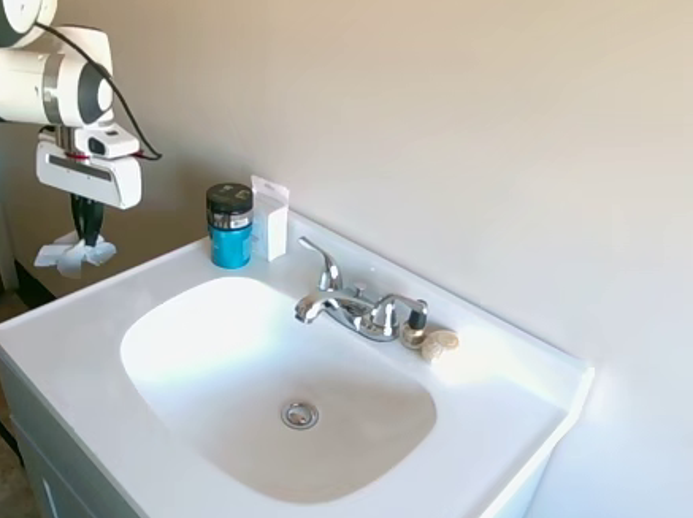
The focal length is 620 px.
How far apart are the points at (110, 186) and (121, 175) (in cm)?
3.5
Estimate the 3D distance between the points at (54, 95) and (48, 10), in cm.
19.6
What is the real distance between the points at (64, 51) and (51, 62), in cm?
3.3
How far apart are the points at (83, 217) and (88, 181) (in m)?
0.072
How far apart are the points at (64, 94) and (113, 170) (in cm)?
14.3
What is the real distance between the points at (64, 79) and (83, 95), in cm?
3.0
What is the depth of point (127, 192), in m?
0.945
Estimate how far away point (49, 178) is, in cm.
101.9
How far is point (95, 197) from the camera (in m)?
0.976
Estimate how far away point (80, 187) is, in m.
0.988
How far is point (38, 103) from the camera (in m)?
0.818
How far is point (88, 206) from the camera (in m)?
1.004
